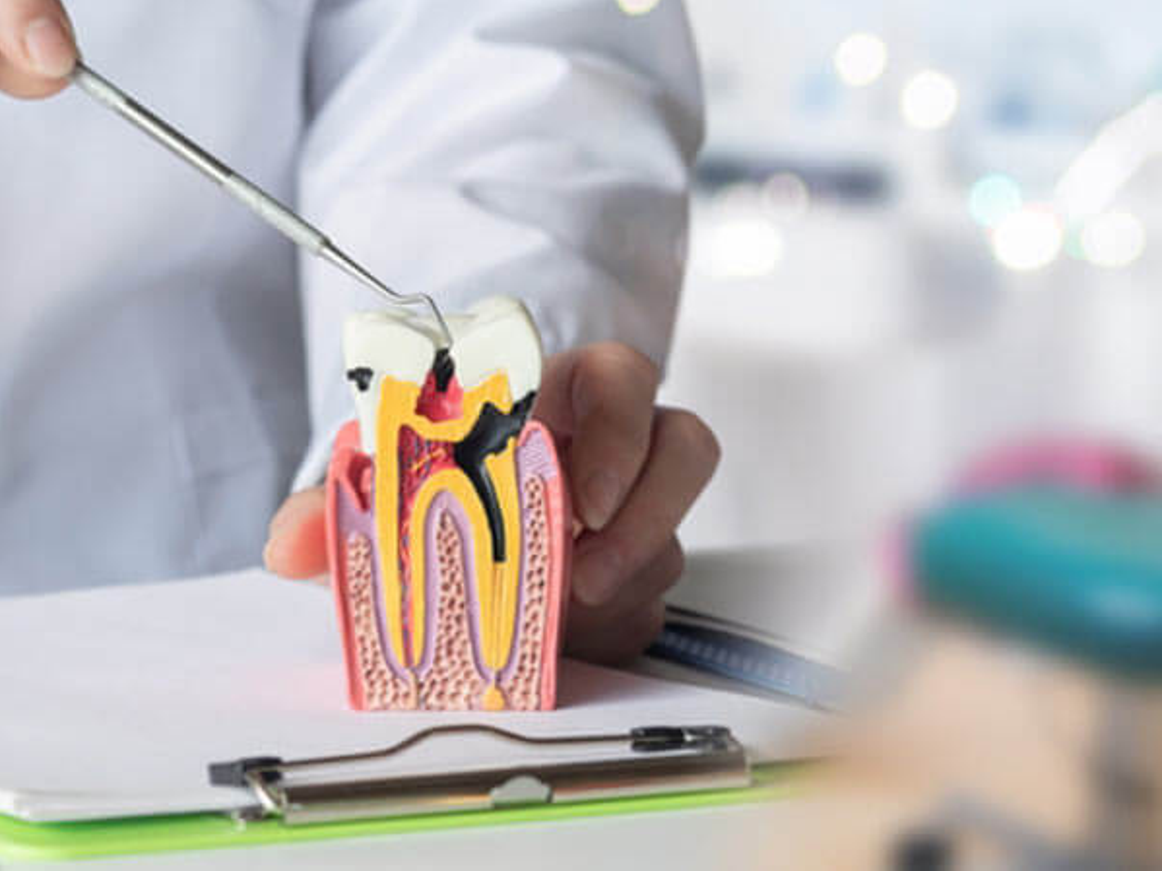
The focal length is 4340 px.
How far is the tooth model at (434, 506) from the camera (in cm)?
98.8
